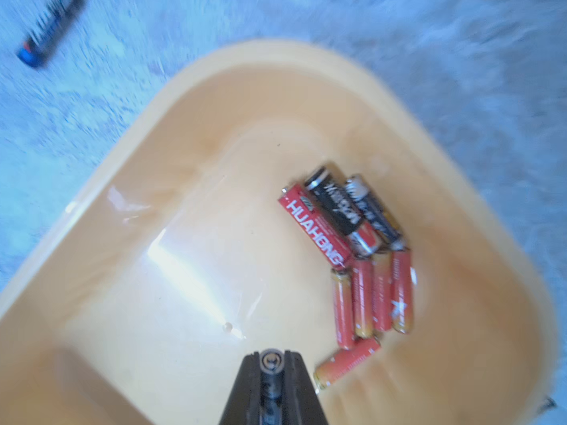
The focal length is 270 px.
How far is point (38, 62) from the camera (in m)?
0.145
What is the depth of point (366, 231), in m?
0.135
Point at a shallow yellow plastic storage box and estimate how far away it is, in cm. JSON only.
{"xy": [174, 276], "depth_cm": 16.1}
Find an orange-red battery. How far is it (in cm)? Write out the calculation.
Location: (363, 266)
Edges: (362, 258), (362, 337)
Size in pixels = 337 - 258 = 79 px
Real size ≈ 4.3 cm
Depth = focal length * real size / size in pixels = 270 * 4.3 / 79 = 14.7 cm
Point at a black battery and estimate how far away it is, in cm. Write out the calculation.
Location: (368, 203)
Edges: (348, 178), (403, 247)
Size in pixels = sqrt((403 - 348)^2 + (247 - 178)^2) = 88 px
Real size ≈ 4.4 cm
Depth = focal length * real size / size in pixels = 270 * 4.4 / 88 = 13.5 cm
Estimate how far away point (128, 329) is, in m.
0.170
